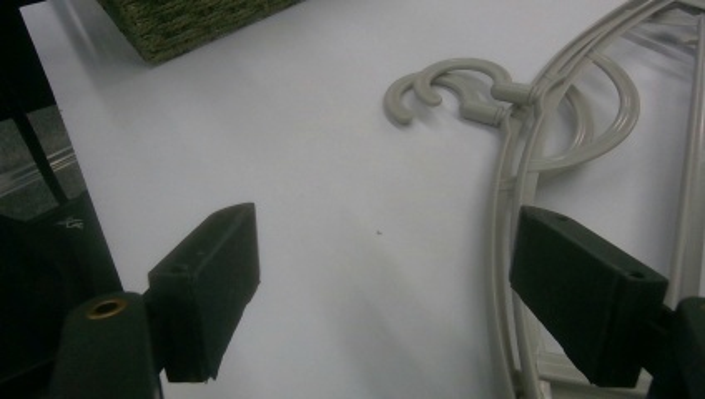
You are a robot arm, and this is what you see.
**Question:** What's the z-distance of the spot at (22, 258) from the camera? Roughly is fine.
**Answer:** 10in

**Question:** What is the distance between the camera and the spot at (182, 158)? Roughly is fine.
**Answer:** 10in

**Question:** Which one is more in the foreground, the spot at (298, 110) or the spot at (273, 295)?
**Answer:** The spot at (273, 295)

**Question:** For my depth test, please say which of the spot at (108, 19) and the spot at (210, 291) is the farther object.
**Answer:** The spot at (108, 19)

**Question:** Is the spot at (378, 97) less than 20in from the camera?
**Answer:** Yes

